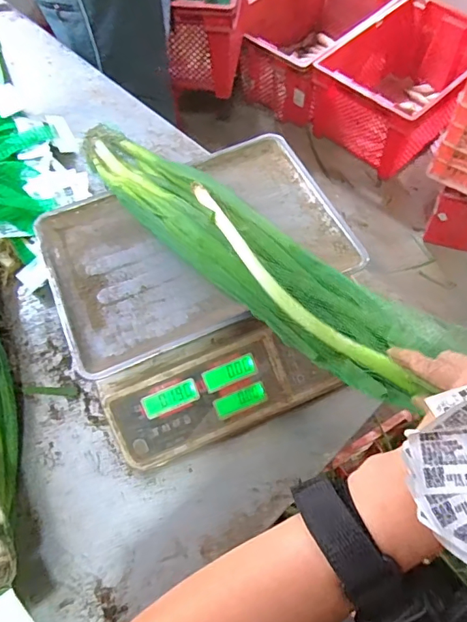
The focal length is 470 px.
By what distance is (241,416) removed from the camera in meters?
0.54

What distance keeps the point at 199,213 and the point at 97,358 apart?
185 mm

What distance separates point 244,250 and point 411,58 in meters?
2.06

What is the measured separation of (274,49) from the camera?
5.804 ft

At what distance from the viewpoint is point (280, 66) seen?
184.7cm

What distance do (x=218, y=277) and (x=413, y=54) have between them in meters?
2.06

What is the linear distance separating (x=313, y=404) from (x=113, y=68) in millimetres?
916

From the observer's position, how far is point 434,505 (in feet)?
0.72

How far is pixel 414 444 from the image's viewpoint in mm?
224

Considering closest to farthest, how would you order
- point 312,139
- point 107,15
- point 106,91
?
point 106,91 < point 107,15 < point 312,139

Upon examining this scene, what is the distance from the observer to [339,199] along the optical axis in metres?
1.74

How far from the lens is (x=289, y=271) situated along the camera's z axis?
447mm

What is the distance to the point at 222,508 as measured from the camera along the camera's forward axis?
1.734ft

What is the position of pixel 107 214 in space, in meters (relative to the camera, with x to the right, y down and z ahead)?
(-0.157, -0.121, 0.592)

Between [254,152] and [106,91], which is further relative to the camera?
[106,91]

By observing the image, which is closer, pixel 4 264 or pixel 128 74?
pixel 4 264

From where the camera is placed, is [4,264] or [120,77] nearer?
[4,264]

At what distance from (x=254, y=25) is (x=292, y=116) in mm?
384

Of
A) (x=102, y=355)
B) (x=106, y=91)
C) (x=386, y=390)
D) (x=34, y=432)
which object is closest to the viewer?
(x=386, y=390)

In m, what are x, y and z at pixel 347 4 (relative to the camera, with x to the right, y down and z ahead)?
(0.514, -1.376, 2.122)

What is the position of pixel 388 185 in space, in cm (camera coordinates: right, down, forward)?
(60.9, -49.3, 185.6)

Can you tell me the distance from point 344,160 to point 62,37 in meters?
1.20

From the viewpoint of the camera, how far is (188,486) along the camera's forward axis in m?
0.54
